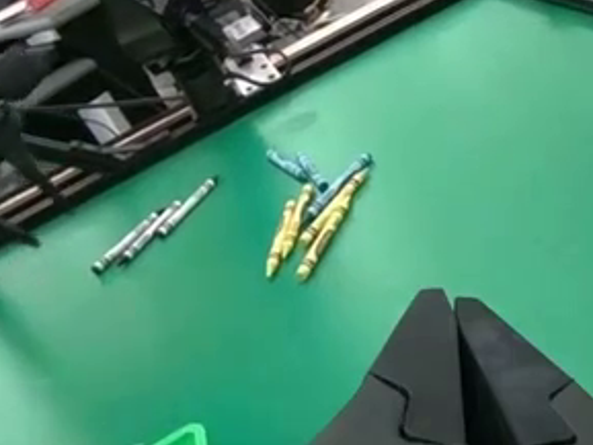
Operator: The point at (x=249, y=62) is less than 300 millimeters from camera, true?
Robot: no
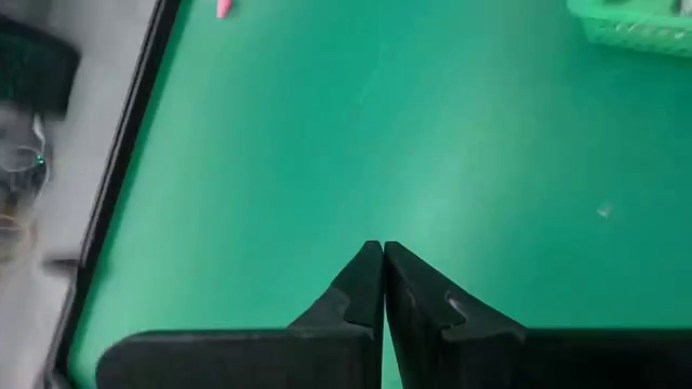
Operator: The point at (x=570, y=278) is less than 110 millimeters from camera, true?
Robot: no
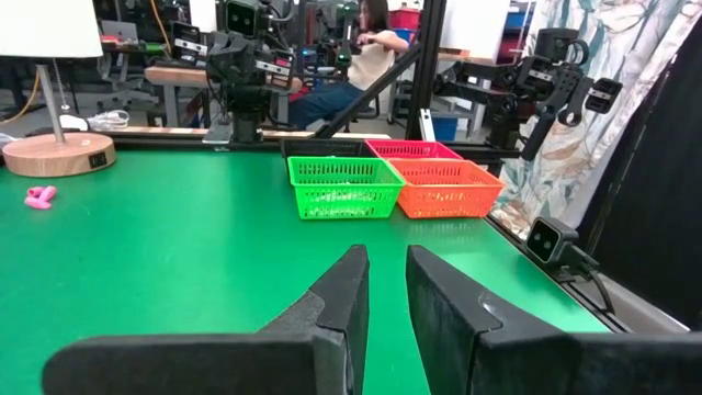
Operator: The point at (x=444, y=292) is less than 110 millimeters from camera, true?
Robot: yes
